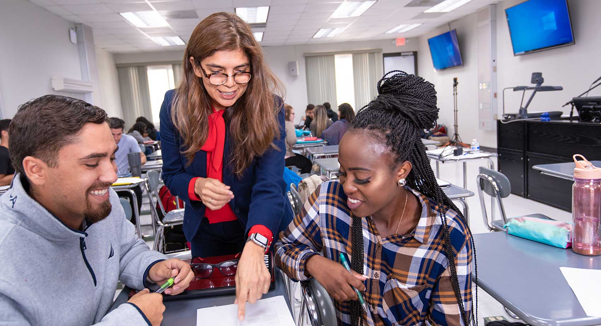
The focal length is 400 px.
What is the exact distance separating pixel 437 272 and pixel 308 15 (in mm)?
7408

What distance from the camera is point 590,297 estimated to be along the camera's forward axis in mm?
1025

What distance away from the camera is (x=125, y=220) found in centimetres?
121

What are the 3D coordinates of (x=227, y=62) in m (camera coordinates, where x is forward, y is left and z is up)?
(1.14, 0.21, 0.29)

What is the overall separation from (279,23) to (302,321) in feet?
25.5

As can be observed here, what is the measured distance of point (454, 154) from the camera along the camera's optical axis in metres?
3.91

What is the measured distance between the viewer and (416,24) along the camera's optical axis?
948 cm

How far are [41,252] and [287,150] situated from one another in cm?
416

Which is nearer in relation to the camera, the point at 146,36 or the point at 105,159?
the point at 105,159

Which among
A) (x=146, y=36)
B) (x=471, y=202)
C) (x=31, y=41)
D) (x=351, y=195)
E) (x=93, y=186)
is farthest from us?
(x=146, y=36)

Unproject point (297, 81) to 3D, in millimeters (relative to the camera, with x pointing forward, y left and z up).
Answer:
(11711, 98, 2385)

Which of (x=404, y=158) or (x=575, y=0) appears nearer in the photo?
(x=404, y=158)

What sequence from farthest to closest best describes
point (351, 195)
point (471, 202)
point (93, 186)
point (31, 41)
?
point (31, 41), point (471, 202), point (351, 195), point (93, 186)

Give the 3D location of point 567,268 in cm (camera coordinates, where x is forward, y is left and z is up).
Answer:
(118, -79, -31)

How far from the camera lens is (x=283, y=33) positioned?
9.59 metres

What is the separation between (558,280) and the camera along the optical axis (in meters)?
1.13

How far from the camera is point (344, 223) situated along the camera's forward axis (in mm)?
1209

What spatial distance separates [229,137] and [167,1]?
18.6 feet

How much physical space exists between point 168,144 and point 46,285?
0.58m

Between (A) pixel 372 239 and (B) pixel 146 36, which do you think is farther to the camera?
(B) pixel 146 36

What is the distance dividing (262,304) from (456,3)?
26.6ft

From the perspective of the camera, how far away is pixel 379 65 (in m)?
11.8

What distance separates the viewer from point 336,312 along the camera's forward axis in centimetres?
106
